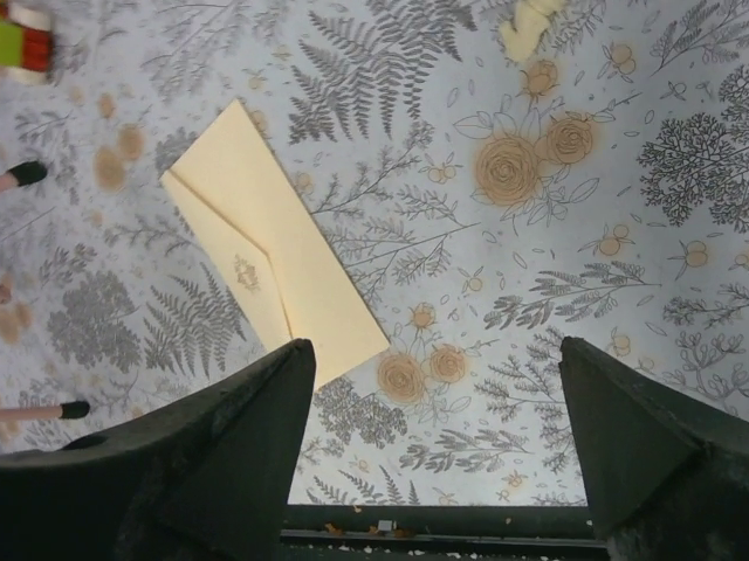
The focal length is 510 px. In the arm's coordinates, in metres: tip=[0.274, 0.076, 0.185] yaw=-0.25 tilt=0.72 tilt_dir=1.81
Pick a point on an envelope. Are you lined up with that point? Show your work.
Envelope: pixel (228, 187)
Going straight down, the gripper lands at: (554, 246)
Error right in the picture ≈ -0.256 m
Error up in the picture ≈ 0.032 m
Picture right, in the arm's axes = (cos(yaw), sin(yaw)) = (cos(-0.25), sin(-0.25)) = (0.969, -0.247)
Picture up, in the arm's axes = (-sin(yaw), cos(yaw)) = (0.247, 0.969)
Move = error right × picture right + error up × picture up = -0.256 × (0.969, -0.247) + 0.032 × (0.247, 0.969) = (-0.240, 0.094) m
Target = tip + move = (0.274, 0.076) + (-0.240, 0.094) = (0.034, 0.170) m
Distance to move = √((-0.240)² + 0.094²) = 0.258 m
Lined up (within 0.02 m)? 0.258 ≥ 0.02, so no
